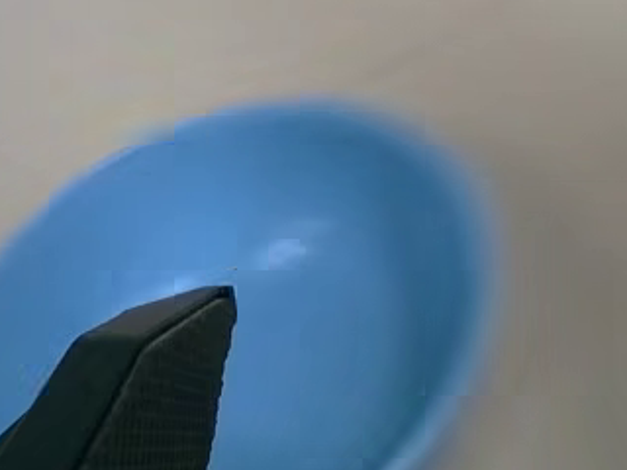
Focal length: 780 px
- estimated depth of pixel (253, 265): 25.7 cm.
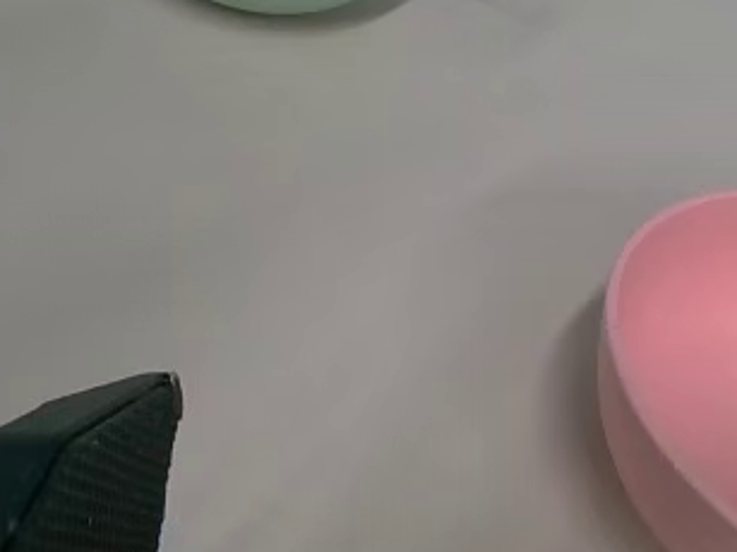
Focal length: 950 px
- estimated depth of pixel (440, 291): 29.1 cm.
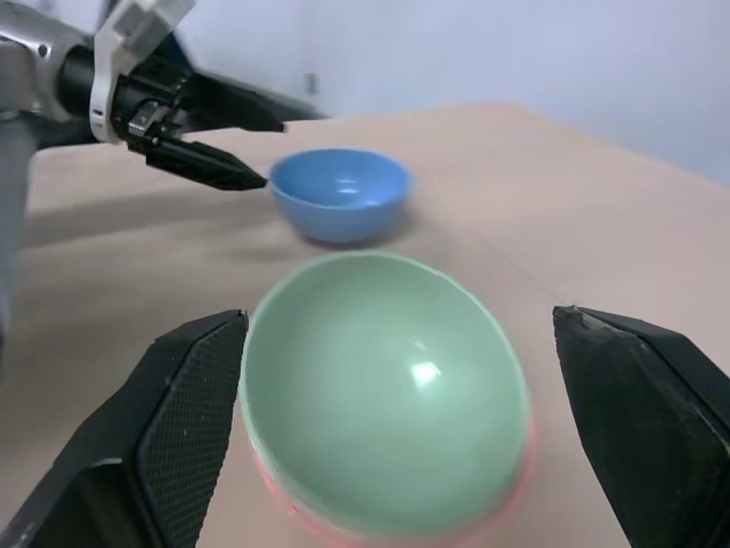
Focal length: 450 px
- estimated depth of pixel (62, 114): 30.3 cm.
